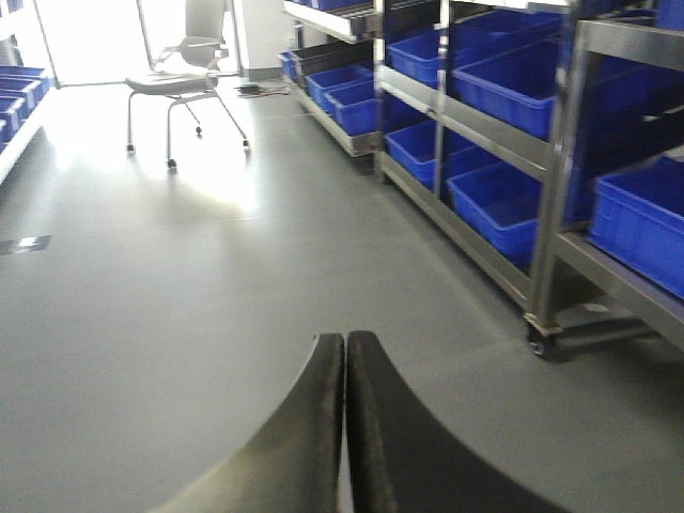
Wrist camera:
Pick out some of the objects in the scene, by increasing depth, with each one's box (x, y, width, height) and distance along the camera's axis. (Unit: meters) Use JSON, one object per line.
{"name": "metal shelving rack", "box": [526, 20, 158, 333], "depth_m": 1.038}
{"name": "blue plastic bin", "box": [589, 158, 95, 140], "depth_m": 1.125}
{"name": "metal shelving rack", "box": [376, 0, 275, 358], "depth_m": 1.431}
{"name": "blue plastic bin", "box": [453, 41, 195, 98], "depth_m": 1.769}
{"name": "blue plastic bin", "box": [447, 162, 94, 106], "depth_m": 1.940}
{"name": "gray chair", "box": [125, 0, 124, 168], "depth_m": 2.951}
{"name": "blue plastic bin", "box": [0, 76, 43, 35], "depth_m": 3.298}
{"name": "blue plastic bin", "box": [306, 65, 67, 48], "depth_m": 3.349}

